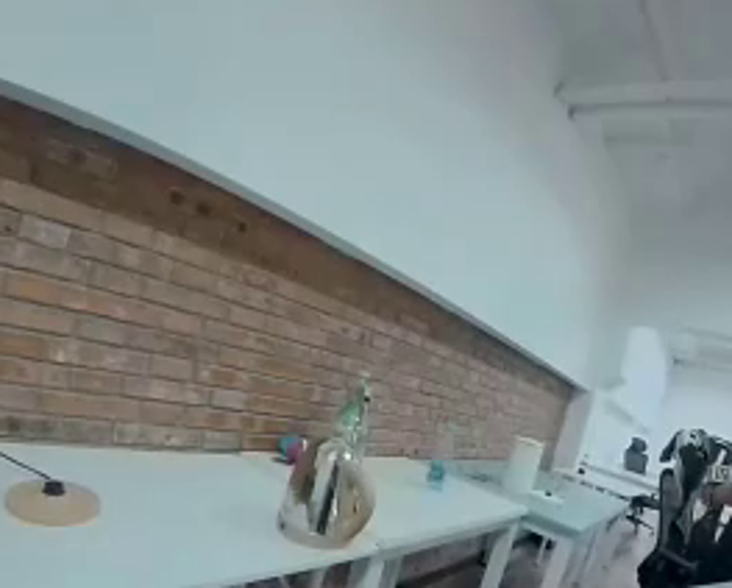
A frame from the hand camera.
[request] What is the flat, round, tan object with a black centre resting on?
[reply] a white table
[request] i need the depth for the spot near (327, 494)
Round it.
[reply] 0.7 m
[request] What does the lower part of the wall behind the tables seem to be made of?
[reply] brick
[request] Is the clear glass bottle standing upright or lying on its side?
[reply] standing upright
[request] How far is the spot at pixel (605, 76) from the spot near (327, 494)? Round it.
[reply] 2.6 m
